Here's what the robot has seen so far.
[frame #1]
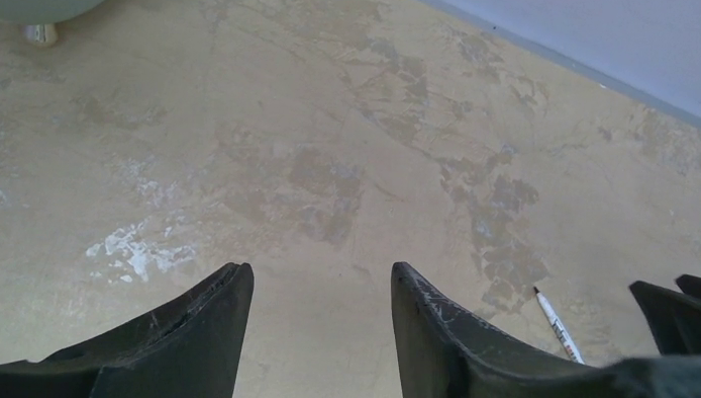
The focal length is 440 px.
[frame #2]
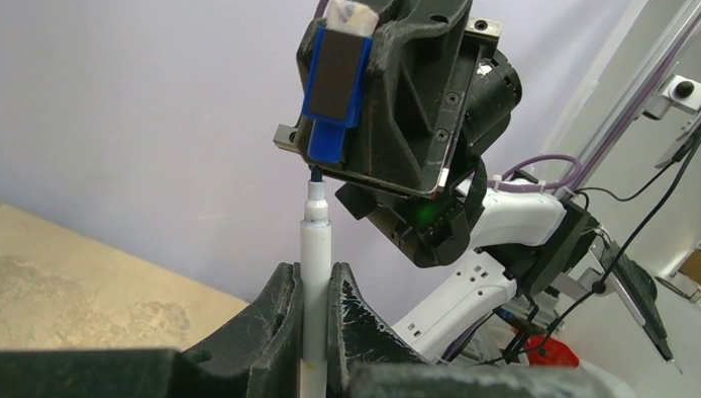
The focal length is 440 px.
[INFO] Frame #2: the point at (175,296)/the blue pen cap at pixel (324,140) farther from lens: The point at (175,296)
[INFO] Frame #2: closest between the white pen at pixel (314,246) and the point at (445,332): The white pen at pixel (314,246)
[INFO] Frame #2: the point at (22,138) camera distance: 656 millimeters
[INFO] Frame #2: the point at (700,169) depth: 2622 millimeters
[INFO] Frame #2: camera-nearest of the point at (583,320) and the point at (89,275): The point at (89,275)
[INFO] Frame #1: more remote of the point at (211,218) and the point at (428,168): The point at (428,168)
